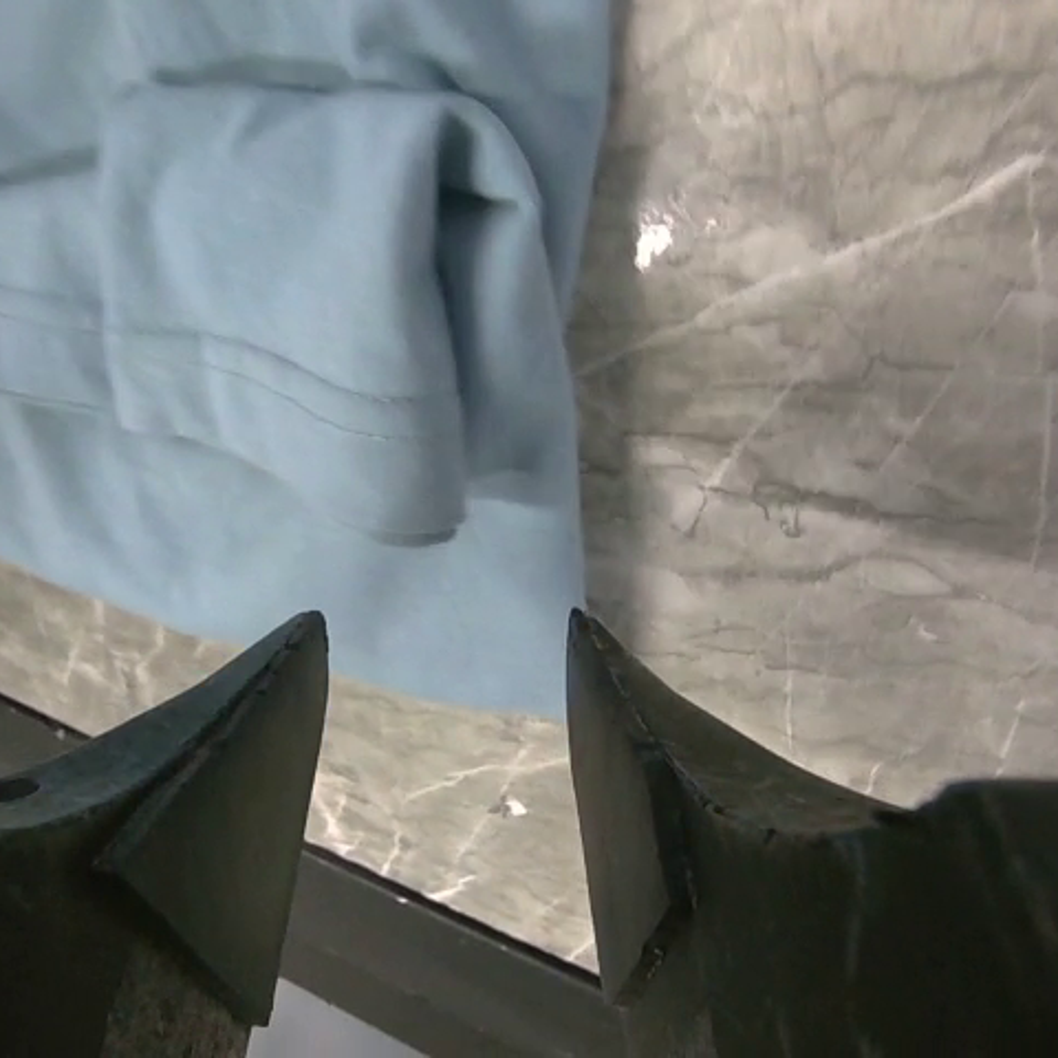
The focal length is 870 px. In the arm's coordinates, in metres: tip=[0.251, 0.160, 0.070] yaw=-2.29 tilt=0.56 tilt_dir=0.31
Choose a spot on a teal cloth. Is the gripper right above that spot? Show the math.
Teal cloth: at (179, 296)
Where the gripper would land: (537, 522)
Offset right in the image ≈ -0.070 m
Offset up in the image ≈ 0.041 m
Image right, in the arm's axes = (cos(yaw), sin(yaw)) = (cos(-2.29), sin(-2.29)) = (-0.659, -0.752)
Image up, in the arm's axes = (-sin(yaw), cos(yaw)) = (0.752, -0.659)
Move = offset right · image right + offset up · image up = -0.070 · (-0.659, -0.752) + 0.041 · (0.752, -0.659) = (0.077, 0.026) m
Target = tip + move = (0.251, 0.160) + (0.077, 0.026) = (0.328, 0.186) m
Length of the move = √(0.077² + 0.026²) = 0.081 m
Lined up (within 0.02 m)? 0.081 ≥ 0.02, so no
